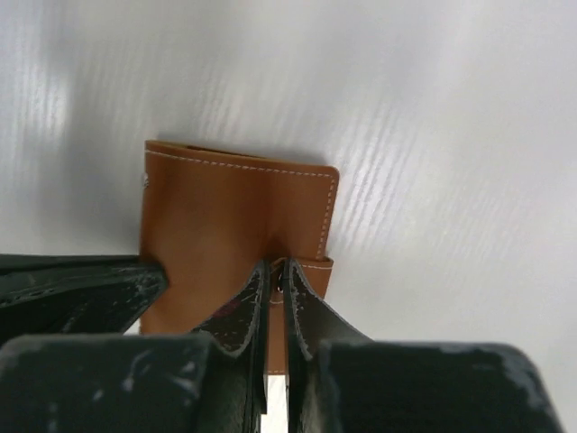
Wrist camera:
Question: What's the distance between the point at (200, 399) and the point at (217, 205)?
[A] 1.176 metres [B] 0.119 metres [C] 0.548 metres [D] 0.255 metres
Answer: B

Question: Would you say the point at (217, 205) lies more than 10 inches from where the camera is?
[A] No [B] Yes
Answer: A

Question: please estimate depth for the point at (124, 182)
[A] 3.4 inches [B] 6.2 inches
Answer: B

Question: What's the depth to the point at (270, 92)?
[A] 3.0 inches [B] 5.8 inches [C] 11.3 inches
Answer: B

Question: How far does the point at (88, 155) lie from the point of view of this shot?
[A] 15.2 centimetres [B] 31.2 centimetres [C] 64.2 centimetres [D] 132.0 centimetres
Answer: A

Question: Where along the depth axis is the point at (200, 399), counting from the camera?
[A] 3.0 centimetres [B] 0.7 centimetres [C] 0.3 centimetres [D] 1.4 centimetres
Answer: A

